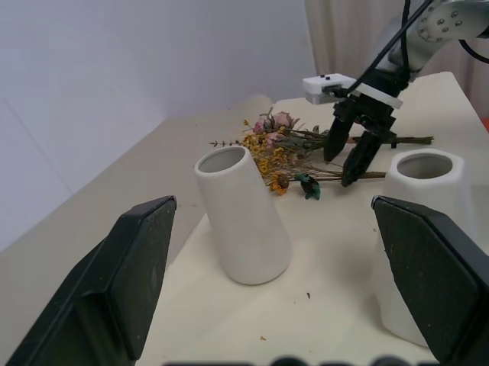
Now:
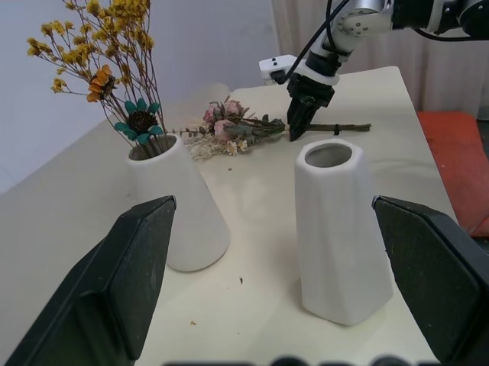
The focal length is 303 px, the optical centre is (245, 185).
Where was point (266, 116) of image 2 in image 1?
[316, 127]
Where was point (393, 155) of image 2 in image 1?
hidden
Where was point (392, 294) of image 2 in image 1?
hidden
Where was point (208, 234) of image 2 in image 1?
[273, 247]
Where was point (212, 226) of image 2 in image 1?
[277, 238]
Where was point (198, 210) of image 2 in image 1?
[264, 222]
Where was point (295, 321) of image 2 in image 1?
[373, 341]
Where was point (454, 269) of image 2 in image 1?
on the gripper
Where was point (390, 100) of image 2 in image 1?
[448, 108]
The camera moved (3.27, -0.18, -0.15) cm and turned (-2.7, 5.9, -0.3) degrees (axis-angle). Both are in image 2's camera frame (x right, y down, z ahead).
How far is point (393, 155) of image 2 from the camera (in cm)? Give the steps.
In image 1: hidden, so can't triangulate
Depth by eye ≈ 39.4 cm
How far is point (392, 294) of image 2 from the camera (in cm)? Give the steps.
In image 1: hidden, so can't triangulate
Depth by eye ≈ 23.8 cm
